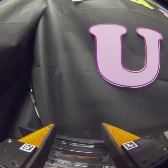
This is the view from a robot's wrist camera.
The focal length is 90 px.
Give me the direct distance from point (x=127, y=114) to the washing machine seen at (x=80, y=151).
Point (x=127, y=114) and the washing machine seen at (x=80, y=151) are 29.8 centimetres apart.
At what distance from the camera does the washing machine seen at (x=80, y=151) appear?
The depth of the washing machine seen at (x=80, y=151) is 14.1 centimetres.
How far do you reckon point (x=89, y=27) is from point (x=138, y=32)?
The distance of point (x=89, y=27) from point (x=138, y=32) is about 20.5 centimetres.
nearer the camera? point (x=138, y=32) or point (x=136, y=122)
Of point (x=138, y=32) and point (x=136, y=122), the lower depth value goes to point (x=138, y=32).
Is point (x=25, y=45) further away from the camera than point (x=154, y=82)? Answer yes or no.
No.
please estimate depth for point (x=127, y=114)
The camera's distance to point (x=127, y=114) comes out to 35.5 centimetres.
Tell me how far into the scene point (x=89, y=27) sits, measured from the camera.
The distance from the camera to point (x=89, y=27) is 30.5 centimetres.
